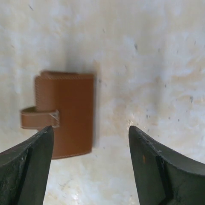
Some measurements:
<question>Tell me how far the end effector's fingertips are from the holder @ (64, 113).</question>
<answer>About 81 mm straight-line.</answer>
